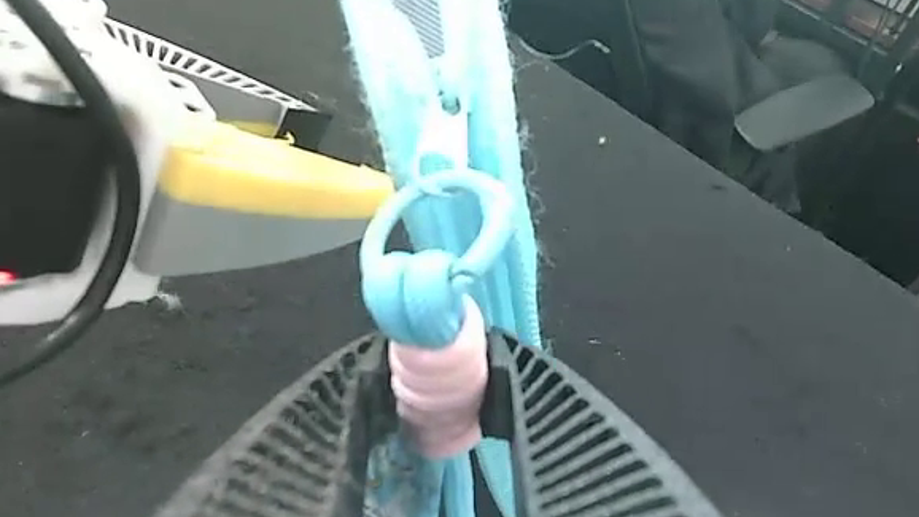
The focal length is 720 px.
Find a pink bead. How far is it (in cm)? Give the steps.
Location: (438, 385)
Edges: (391, 385), (488, 374)
Size in pixels = √((488 - 391)² + (385 - 374)²) = 98 px
Actual size ≈ 1.6 cm
Depth = focal length · actual size / size in pixels = 720 · 1.6 / 98 = 11.8 cm
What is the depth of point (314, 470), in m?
0.092
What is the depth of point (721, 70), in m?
0.800
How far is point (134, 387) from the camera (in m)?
0.269
